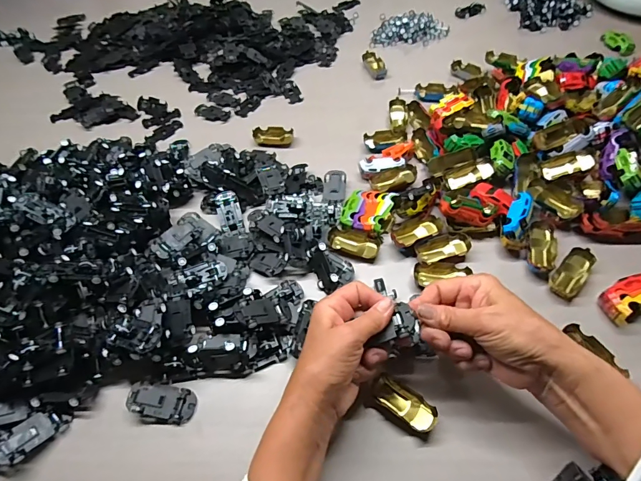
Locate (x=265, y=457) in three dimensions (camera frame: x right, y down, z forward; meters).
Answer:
(-0.042, 0.164, 0.292)

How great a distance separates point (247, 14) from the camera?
2.604ft

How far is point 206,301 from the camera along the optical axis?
0.414 m

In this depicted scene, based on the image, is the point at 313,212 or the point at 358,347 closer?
the point at 358,347

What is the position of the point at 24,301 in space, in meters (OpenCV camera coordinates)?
(-0.305, 0.063, 0.398)

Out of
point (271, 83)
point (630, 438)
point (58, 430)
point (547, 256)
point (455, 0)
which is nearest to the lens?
point (630, 438)

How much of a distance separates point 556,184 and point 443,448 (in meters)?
0.351

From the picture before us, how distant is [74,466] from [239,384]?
0.171 meters

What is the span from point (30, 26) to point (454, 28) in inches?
37.41

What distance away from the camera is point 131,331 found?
0.382 m

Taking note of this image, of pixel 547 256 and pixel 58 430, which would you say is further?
pixel 547 256

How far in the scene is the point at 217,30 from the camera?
781mm

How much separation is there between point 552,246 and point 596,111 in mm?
254

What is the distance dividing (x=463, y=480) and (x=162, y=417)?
0.942ft

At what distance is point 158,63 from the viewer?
0.767 meters

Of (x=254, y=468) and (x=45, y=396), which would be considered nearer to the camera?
(x=254, y=468)

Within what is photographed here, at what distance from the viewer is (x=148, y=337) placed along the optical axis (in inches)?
14.89

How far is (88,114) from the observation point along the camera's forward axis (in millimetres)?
672

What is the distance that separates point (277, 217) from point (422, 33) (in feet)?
1.685

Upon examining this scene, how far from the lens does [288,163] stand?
565 mm

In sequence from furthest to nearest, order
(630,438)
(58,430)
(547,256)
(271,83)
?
(271,83) → (547,256) → (58,430) → (630,438)

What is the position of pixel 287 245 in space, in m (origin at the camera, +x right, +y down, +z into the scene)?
(-0.040, 0.006, 0.466)

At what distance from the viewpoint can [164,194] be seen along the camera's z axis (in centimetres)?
52.2
